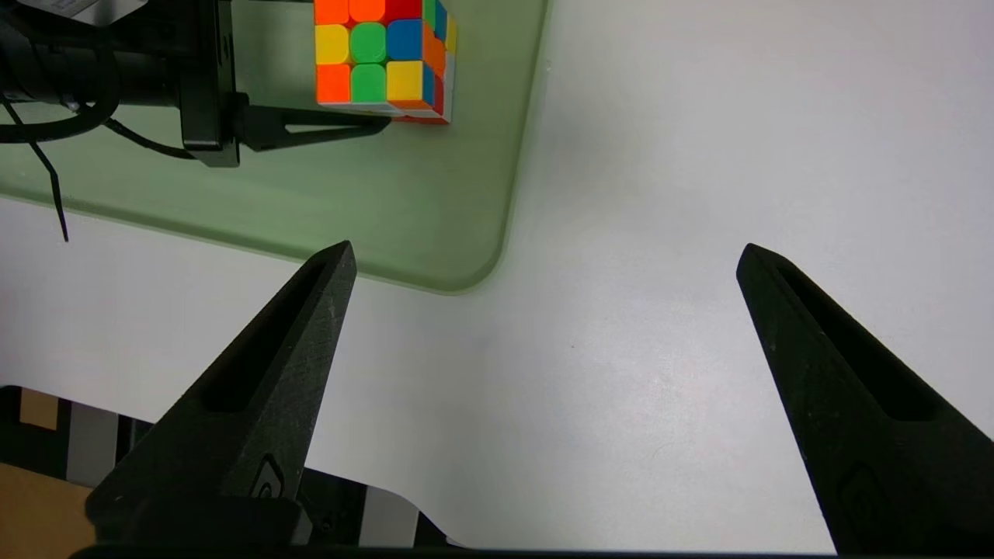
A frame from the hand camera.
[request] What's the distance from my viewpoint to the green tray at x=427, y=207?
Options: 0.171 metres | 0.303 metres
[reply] 0.303 metres
